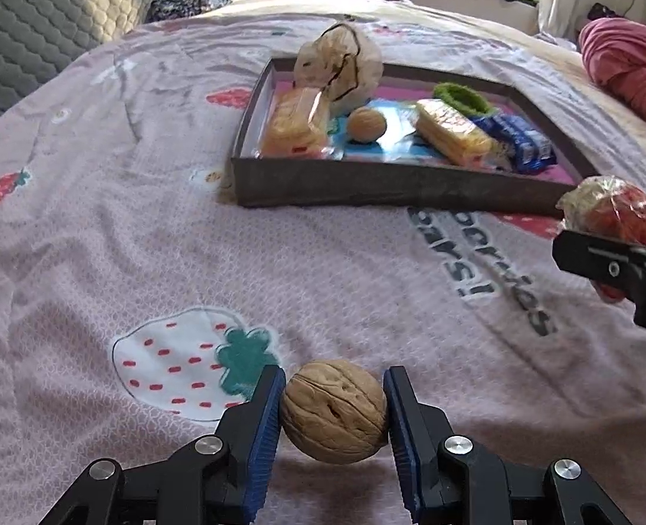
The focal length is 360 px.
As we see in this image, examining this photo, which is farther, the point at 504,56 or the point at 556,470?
the point at 504,56

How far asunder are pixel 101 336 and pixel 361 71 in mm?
314

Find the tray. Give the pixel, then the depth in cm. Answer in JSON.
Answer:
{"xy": [403, 187], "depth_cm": 23.2}

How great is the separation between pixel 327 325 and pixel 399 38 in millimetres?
614

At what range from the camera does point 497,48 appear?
0.661m

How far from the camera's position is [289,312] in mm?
170

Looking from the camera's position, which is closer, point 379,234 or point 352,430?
point 352,430

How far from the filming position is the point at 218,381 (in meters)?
0.142

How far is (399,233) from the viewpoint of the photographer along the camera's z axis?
22.1 centimetres

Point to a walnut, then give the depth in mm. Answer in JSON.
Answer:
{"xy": [335, 412], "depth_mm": 97}

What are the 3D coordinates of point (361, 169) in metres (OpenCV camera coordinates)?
(0.024, -0.058, 0.222)

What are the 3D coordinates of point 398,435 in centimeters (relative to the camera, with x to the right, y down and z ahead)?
(2.0, 4.6, 8.7)

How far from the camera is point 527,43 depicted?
945 millimetres

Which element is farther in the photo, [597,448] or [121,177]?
[121,177]

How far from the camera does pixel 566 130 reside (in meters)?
0.375

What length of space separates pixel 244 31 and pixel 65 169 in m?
0.462

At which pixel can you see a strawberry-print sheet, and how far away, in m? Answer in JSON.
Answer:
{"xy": [108, 261], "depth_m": 0.183}

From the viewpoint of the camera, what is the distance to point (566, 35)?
2.032 metres

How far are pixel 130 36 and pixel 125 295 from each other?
28.10 inches

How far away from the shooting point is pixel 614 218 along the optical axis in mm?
117
